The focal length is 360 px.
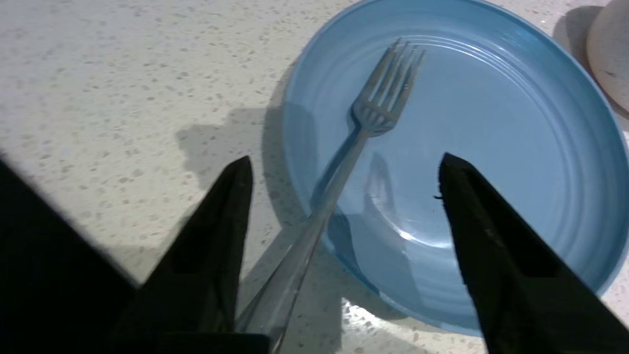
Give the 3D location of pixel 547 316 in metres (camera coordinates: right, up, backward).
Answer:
(0.049, -0.029, -0.073)

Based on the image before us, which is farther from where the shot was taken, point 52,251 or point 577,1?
point 577,1

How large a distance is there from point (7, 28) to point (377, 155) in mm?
207

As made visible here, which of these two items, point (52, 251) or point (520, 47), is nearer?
point (52, 251)

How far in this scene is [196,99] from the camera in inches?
7.60

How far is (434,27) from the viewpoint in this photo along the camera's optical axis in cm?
22.7

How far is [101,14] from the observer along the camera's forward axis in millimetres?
196

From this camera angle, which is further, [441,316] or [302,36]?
[302,36]

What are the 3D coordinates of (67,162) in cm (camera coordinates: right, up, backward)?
(-12.1, 0.7, -17.1)

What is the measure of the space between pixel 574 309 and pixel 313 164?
0.13 m

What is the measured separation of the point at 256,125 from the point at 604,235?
0.20 meters

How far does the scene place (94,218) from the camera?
6.51 inches

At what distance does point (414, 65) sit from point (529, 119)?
3.15 inches

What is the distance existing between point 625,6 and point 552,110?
79 mm

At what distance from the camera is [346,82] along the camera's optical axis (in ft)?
0.67

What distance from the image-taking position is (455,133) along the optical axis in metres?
0.21

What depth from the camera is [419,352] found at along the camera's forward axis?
169 millimetres

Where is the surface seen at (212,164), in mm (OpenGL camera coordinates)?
(-53, 6, -183)

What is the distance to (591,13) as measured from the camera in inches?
10.87

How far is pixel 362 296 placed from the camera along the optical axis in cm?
17.3

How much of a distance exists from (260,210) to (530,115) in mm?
177
